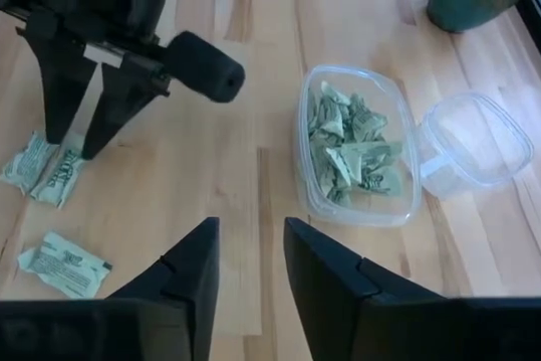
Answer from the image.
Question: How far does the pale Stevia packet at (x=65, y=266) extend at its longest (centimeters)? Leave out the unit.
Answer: 5.2

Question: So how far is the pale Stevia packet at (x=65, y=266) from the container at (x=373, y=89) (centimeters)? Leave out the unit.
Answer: 30.0

